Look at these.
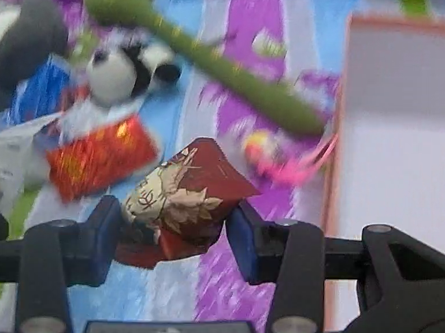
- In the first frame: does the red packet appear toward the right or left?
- left
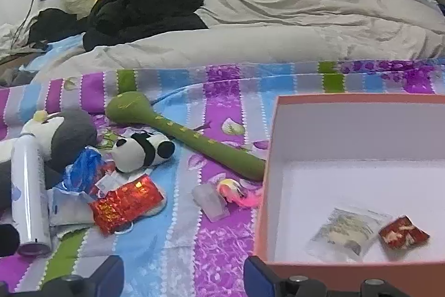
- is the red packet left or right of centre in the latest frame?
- left
